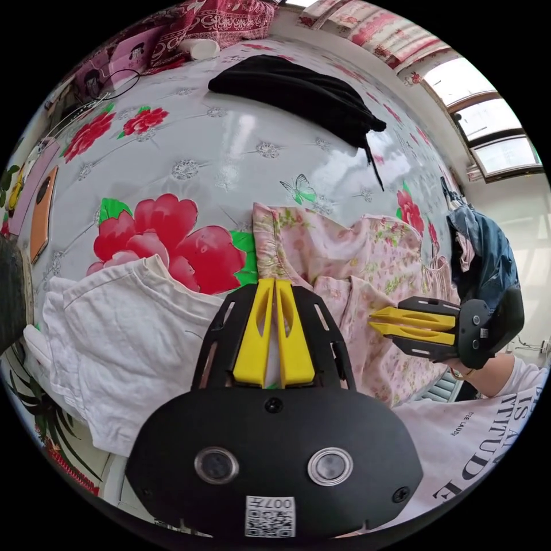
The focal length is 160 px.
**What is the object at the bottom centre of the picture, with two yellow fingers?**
It is a black gripper with yellow jaws.

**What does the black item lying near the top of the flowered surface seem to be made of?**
Soft fabric

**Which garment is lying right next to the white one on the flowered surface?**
The pink floral garment

**How far from the spot at x=179, y=160 is the spot located at x=229, y=149, in inches? Roughly is fine. Reply in plain English.**
In the real scene, the spot located at x=229, y=149 and the spot at x=179, y=160 are separated by 3 in, point to point.

